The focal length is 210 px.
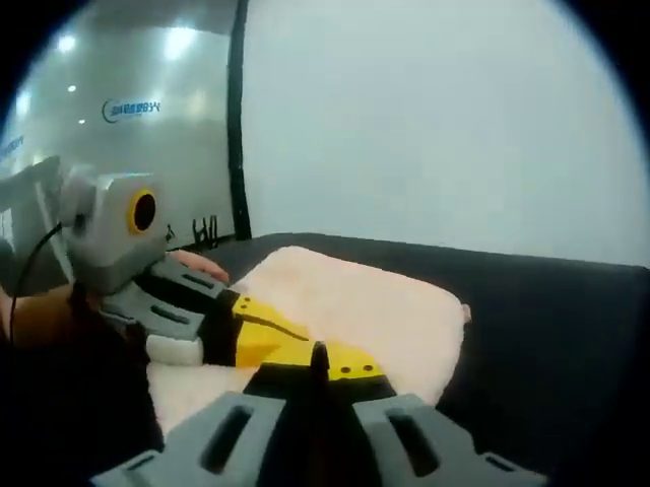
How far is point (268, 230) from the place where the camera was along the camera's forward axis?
2.409 feet

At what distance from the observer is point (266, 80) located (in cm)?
57.0

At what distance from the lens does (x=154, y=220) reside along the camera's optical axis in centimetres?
11.1

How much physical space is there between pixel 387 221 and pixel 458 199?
165 mm

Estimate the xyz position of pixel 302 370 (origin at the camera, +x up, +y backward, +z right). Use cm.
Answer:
(-5.4, -7.9, -0.9)

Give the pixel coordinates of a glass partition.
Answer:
[132, 109]

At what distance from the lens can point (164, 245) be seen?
130 mm

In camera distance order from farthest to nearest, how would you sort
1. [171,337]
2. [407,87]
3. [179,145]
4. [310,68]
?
[179,145] → [310,68] → [407,87] → [171,337]

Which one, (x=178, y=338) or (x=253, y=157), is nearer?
(x=178, y=338)

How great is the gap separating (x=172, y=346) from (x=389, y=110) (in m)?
0.499

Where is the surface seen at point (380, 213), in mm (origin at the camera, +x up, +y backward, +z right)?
(67, -461, 125)

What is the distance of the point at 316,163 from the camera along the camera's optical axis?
536 mm

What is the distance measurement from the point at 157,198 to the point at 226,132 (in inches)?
30.33

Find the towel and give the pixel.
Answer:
(355, 299)

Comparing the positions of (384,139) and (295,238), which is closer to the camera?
(384,139)

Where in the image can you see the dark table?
(547, 325)

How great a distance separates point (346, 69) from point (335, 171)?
10.97 inches

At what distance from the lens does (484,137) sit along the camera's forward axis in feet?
0.889

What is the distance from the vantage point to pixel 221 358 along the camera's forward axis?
0.101m

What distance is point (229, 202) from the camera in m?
0.777
